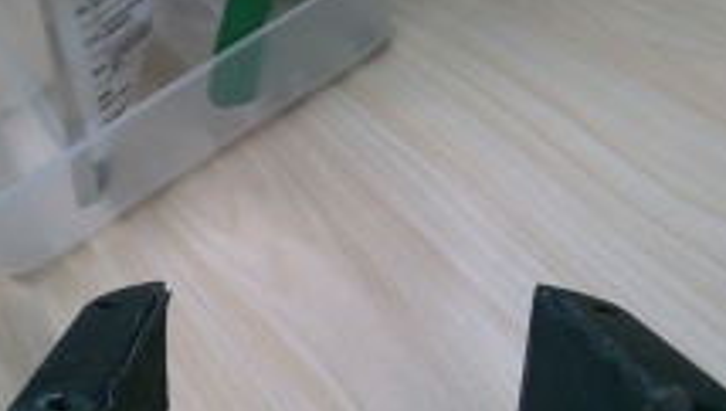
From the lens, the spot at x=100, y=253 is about 31 cm away.
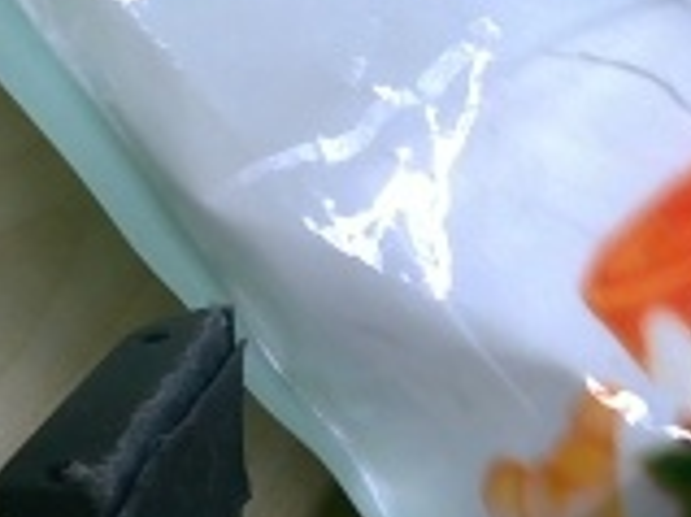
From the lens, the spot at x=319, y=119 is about 10 cm away.
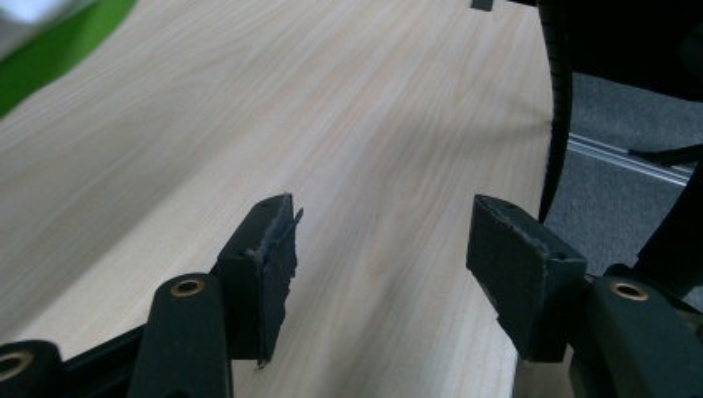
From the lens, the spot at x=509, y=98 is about 27 cm away.
